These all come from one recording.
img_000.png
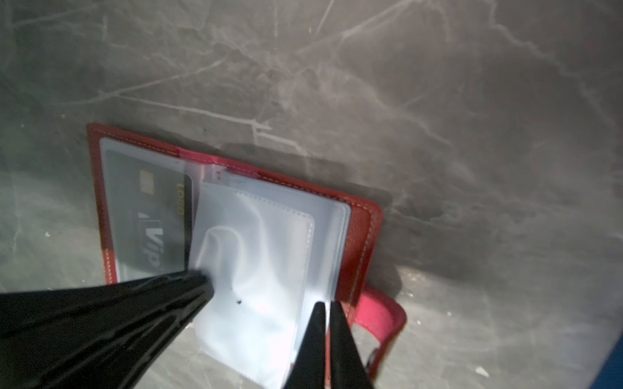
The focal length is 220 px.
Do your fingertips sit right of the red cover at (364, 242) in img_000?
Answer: no
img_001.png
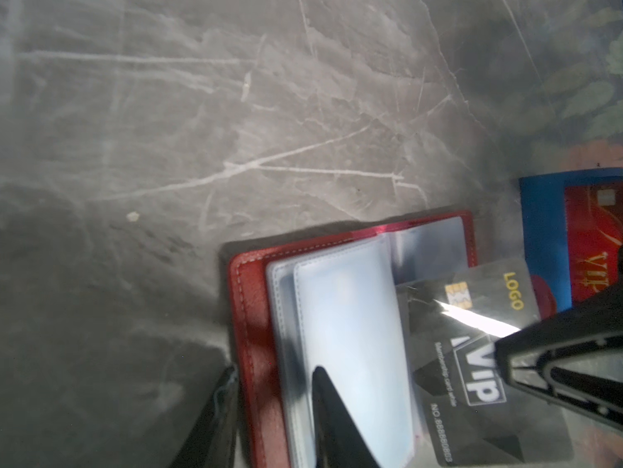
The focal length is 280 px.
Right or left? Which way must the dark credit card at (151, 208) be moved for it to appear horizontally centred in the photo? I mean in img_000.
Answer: right
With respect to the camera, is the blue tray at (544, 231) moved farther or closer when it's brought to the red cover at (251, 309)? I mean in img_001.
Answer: closer
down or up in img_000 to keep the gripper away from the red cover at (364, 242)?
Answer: down
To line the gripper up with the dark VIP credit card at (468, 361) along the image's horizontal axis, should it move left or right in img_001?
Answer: right
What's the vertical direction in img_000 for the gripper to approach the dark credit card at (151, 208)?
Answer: up
